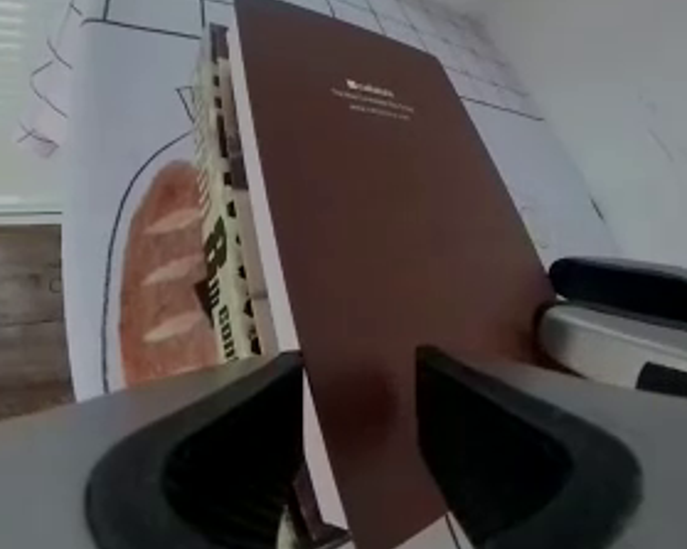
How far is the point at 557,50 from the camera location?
1.505 feet

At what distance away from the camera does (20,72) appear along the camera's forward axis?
1.176ft

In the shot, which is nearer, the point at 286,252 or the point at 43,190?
the point at 286,252

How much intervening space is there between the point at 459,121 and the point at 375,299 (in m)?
0.11

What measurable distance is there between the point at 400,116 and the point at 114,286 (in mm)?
142

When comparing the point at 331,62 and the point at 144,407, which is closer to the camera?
the point at 144,407

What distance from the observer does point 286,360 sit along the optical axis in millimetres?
100

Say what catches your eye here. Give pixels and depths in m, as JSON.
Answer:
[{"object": "bread drawing", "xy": [156, 276], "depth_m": 0.157}]

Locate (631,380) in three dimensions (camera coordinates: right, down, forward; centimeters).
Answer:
(11.5, 4.9, 13.2)

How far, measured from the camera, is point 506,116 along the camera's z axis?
424 millimetres

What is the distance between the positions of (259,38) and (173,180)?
0.09m

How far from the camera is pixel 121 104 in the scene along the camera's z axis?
168mm

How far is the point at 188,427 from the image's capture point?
66mm

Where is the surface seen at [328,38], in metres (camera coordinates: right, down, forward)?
(-0.007, -0.104, 0.142)

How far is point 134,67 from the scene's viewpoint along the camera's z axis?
6.93 inches

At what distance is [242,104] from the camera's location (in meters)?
0.12

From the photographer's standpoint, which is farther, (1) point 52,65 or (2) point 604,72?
(2) point 604,72

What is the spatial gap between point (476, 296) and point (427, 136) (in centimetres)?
7.0
